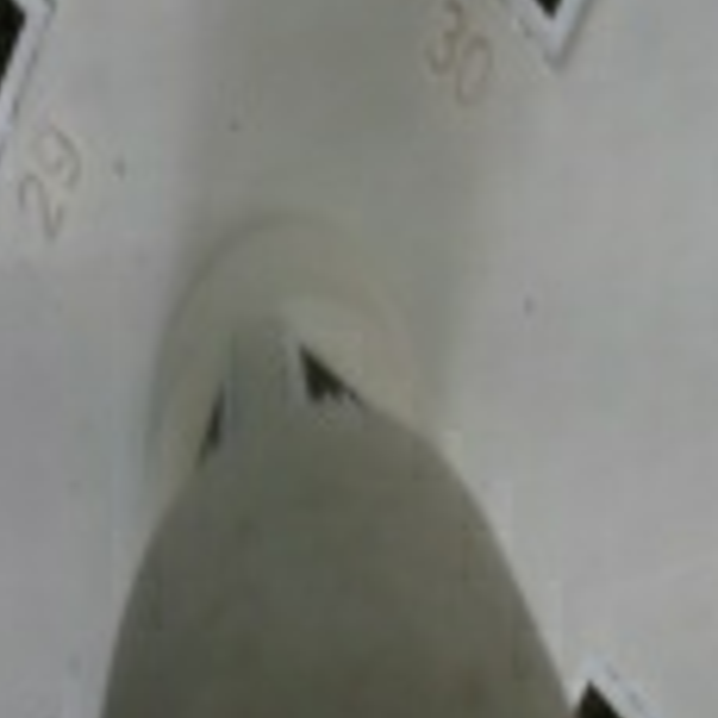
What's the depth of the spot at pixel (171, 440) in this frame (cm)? ~14.1 centimeters.
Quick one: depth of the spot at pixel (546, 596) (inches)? ~6.3 inches.
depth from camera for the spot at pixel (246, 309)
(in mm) ~140 millimeters.
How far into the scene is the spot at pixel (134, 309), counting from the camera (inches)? ~5.6 inches.
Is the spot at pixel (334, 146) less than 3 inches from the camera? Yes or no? No.
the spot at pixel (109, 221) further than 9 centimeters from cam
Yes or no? Yes.
